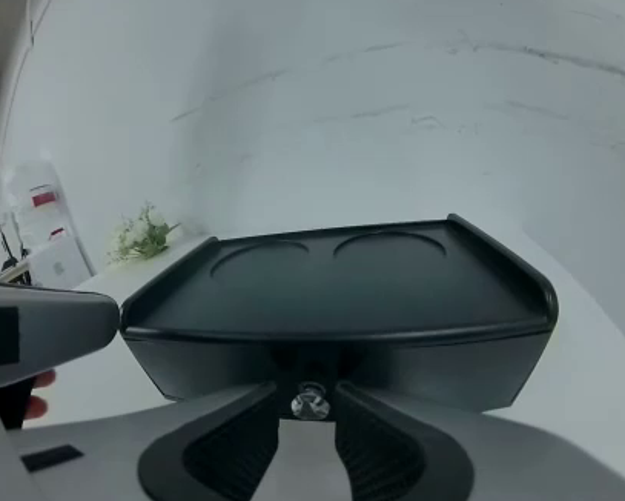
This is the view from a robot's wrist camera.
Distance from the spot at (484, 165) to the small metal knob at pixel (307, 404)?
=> 41.2 cm
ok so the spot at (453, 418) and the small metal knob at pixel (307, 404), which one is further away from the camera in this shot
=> The small metal knob at pixel (307, 404)
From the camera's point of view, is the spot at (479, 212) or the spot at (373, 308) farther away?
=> The spot at (479, 212)
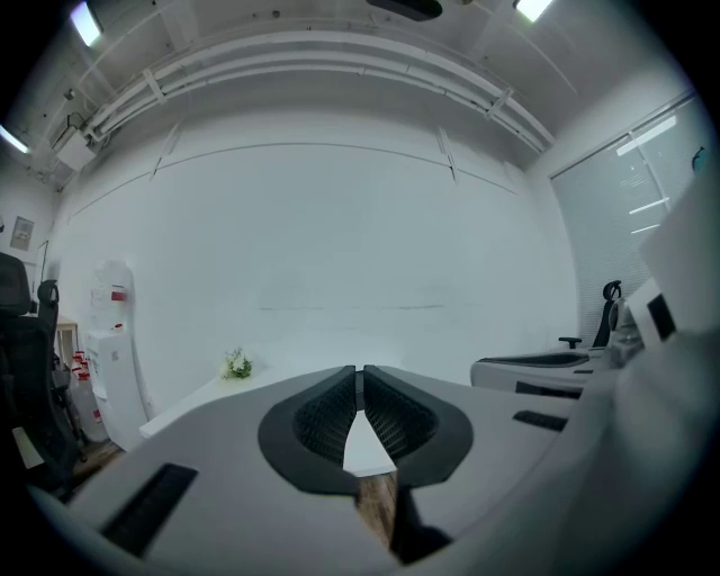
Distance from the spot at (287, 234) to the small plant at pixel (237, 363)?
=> 65.5 cm
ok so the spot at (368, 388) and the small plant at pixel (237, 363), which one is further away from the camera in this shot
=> The small plant at pixel (237, 363)
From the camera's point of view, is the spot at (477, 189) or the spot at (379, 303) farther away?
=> The spot at (477, 189)
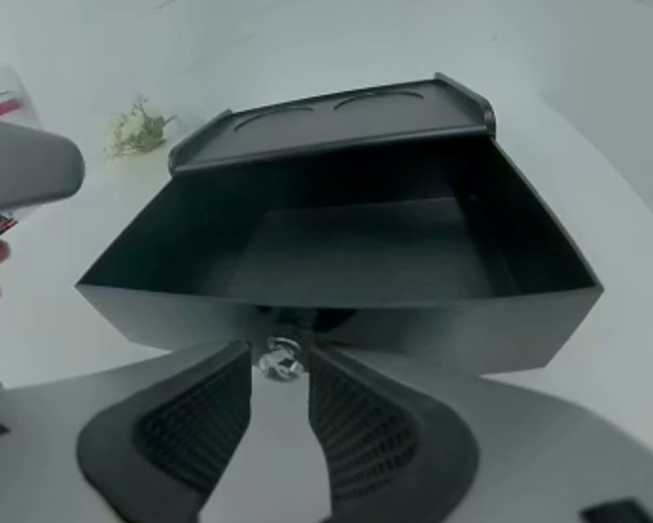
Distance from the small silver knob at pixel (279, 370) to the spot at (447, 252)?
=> 12.0 cm
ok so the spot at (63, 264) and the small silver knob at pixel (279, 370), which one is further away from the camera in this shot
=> The spot at (63, 264)
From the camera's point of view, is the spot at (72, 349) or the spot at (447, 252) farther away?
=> The spot at (72, 349)
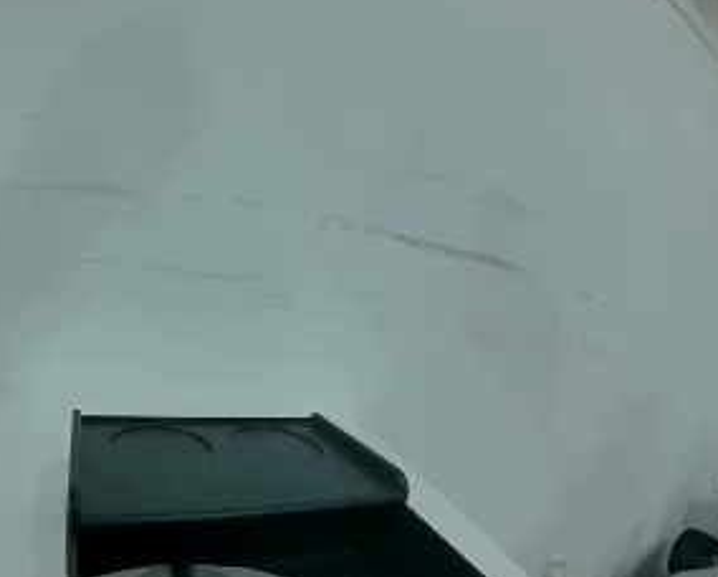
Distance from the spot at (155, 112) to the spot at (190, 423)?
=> 42.6 cm
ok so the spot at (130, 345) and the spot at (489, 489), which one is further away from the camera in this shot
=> The spot at (489, 489)
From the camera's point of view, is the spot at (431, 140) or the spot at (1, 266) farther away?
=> The spot at (431, 140)
